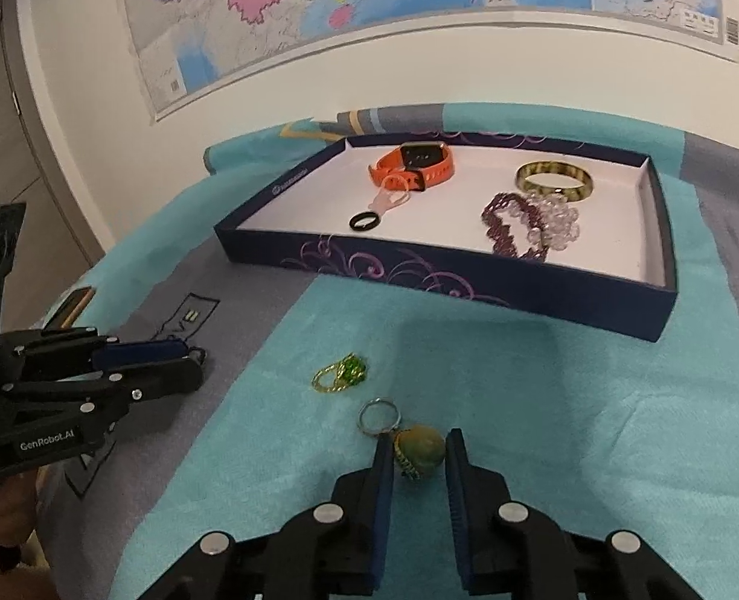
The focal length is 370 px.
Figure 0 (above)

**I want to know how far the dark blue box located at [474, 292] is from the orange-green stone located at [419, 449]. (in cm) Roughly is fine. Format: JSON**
{"value_cm": 9}

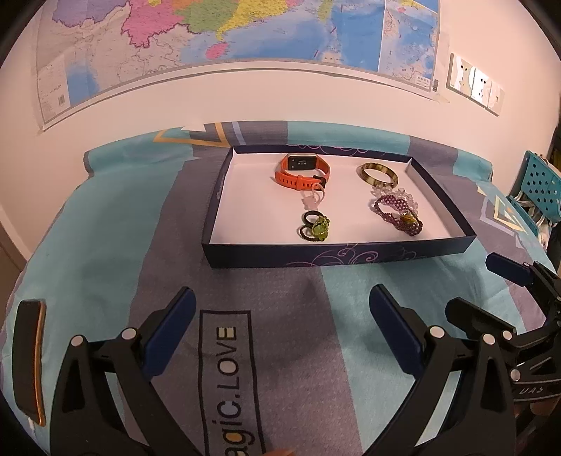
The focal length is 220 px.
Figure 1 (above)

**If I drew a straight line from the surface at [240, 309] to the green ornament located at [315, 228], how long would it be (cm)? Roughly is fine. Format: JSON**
{"value_cm": 10}

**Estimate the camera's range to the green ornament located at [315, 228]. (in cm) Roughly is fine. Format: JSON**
{"value_cm": 21}

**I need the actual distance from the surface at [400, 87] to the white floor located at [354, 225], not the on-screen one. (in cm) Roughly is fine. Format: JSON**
{"value_cm": 31}

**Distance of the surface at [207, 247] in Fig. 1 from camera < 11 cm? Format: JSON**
{"value": false}

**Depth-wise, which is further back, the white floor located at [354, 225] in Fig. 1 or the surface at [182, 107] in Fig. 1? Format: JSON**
{"value": "surface at [182, 107] in Fig. 1"}

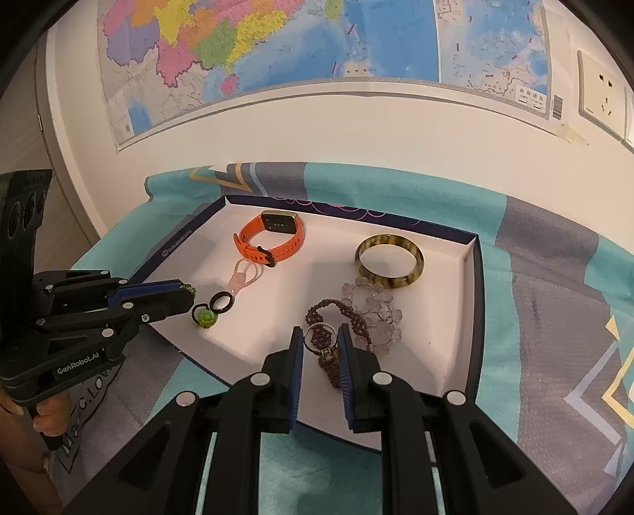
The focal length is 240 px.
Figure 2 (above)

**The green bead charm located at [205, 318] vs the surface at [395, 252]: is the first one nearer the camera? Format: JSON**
{"value": true}

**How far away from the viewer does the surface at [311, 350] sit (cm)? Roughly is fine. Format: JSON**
{"value_cm": 16}

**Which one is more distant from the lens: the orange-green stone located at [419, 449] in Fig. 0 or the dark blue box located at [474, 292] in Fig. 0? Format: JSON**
{"value": "dark blue box"}

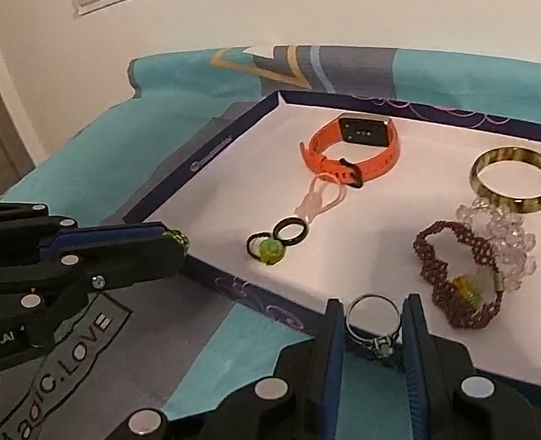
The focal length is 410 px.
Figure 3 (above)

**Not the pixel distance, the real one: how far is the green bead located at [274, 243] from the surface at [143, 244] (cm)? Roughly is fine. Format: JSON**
{"value_cm": 10}

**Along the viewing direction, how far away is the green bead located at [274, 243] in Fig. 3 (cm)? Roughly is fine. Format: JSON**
{"value_cm": 25}

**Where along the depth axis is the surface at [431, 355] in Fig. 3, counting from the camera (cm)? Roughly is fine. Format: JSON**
{"value_cm": 9}

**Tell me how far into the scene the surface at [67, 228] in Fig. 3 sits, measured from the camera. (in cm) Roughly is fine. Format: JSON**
{"value_cm": 17}

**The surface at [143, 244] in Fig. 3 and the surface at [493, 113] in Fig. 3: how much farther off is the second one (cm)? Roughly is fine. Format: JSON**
{"value_cm": 14}

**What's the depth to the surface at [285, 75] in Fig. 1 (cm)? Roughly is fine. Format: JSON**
{"value_cm": 29}

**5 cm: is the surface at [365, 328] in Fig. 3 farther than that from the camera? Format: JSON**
{"value": true}

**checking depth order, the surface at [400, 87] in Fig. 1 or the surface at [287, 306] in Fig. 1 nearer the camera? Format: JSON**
{"value": "surface at [287, 306] in Fig. 1"}

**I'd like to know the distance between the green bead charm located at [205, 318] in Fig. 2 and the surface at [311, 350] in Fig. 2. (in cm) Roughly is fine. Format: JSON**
{"value_cm": 9}

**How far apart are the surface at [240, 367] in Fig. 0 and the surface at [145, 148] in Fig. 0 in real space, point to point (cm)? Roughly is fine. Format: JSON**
{"value_cm": 82}

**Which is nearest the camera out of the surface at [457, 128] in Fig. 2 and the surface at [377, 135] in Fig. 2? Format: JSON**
{"value": "surface at [457, 128] in Fig. 2"}

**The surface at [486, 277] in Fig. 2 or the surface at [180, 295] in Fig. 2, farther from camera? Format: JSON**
{"value": "surface at [486, 277] in Fig. 2"}

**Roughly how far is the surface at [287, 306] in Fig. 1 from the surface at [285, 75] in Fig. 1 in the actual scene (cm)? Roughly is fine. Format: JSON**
{"value_cm": 34}

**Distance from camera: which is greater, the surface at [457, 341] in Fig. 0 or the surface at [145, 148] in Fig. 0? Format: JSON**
{"value": "surface at [145, 148] in Fig. 0"}

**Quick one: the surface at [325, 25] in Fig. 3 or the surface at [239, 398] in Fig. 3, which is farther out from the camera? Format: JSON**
{"value": "surface at [325, 25] in Fig. 3"}

